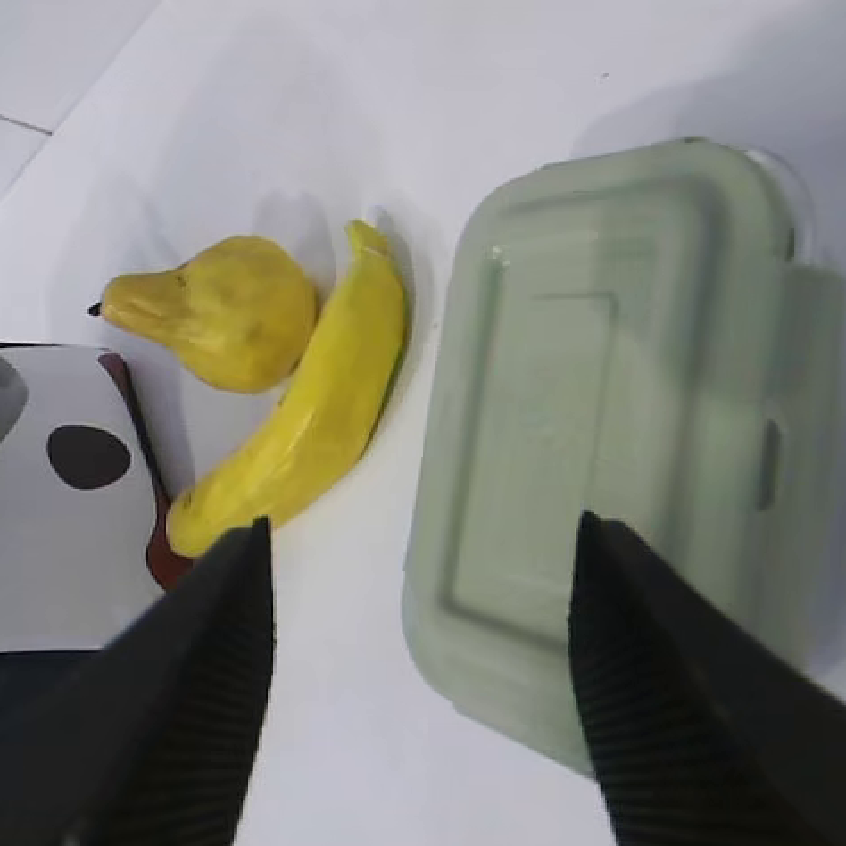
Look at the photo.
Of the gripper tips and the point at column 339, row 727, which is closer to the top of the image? the gripper tips
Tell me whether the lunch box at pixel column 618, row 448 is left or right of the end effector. right
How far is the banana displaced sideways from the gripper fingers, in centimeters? left 4.0
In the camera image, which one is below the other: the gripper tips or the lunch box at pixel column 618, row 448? the gripper tips
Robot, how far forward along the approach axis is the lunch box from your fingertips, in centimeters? 7.3
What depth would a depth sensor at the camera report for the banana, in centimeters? 34.5
